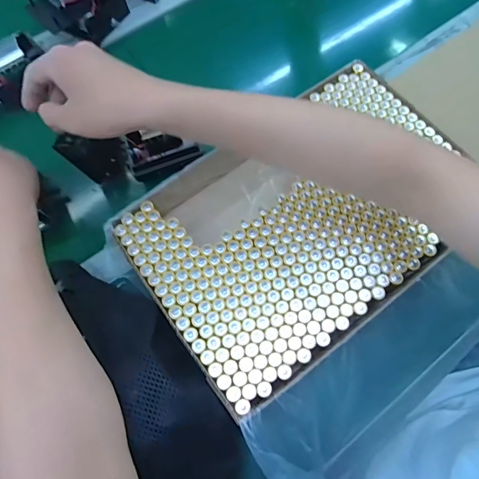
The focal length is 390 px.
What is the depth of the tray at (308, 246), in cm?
44.4
